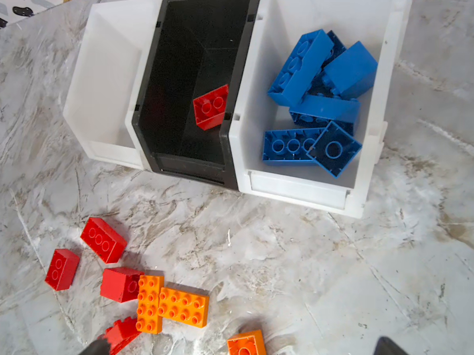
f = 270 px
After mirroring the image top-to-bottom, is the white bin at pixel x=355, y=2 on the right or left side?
right

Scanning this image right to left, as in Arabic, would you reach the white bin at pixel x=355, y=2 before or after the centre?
before

